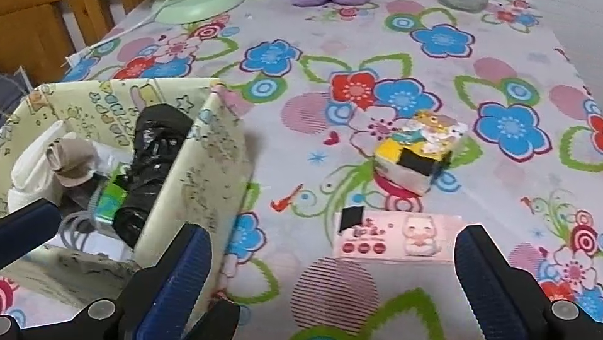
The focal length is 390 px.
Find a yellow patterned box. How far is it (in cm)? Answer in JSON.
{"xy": [420, 147], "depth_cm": 30.9}
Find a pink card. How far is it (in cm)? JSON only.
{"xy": [378, 236], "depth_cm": 26.7}
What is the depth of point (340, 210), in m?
0.297
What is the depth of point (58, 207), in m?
0.252
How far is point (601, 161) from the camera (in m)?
0.311
